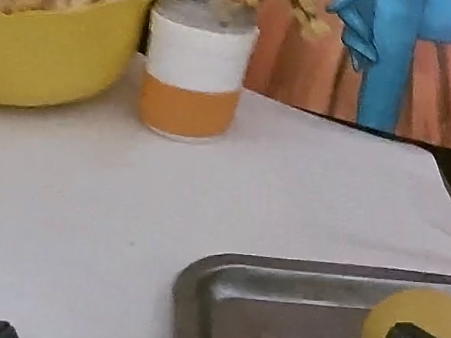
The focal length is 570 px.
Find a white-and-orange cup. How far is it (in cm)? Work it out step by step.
Pixel: (197, 75)
Edges: (146, 53), (244, 77)
Apparent span = √((244 − 146)² + (77 − 53)²) = 101 px
True span ≈ 7.7 cm
Distance = focal length × true span / apparent span = 570 × 7.7 / 101 = 43.5 cm
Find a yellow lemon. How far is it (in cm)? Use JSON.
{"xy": [425, 306], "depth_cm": 24.0}
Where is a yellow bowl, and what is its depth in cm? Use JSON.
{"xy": [36, 56], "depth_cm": 38.0}
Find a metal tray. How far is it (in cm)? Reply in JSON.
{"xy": [313, 275], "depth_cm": 30.6}
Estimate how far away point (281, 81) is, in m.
0.791
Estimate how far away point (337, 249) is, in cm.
35.7
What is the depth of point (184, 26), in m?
0.397
